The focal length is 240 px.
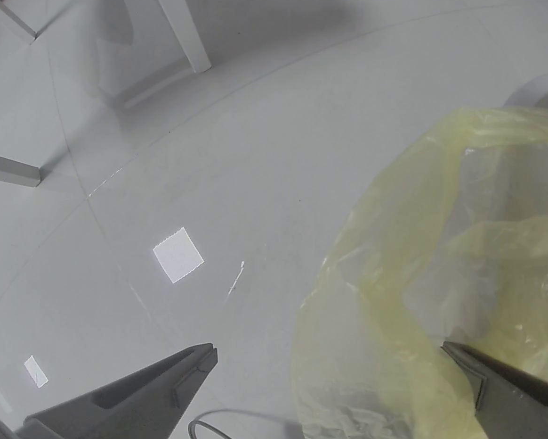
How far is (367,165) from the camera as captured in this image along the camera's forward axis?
0.31 metres

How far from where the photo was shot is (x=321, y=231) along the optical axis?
308mm

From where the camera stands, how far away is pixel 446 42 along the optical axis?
314 mm

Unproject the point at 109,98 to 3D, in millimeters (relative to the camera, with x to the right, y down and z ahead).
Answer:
(-261, -185, 329)

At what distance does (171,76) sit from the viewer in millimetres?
326

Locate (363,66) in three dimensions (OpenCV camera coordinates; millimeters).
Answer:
(127, -234, 317)

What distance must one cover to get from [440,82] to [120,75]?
0.51 meters

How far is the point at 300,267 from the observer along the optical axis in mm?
307

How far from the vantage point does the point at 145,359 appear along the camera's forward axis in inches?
12.15

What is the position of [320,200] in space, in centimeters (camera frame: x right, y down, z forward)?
(6.0, -2.5, 31.0)

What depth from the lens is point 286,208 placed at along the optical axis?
0.31 m

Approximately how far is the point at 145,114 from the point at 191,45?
0.12 meters

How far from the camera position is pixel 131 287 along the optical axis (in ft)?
1.03

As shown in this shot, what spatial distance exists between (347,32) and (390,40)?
2.89 inches

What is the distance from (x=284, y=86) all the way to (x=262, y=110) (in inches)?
1.88

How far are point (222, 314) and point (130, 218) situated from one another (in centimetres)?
17.9

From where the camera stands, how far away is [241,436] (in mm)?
298

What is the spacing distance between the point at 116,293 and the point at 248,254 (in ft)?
0.66
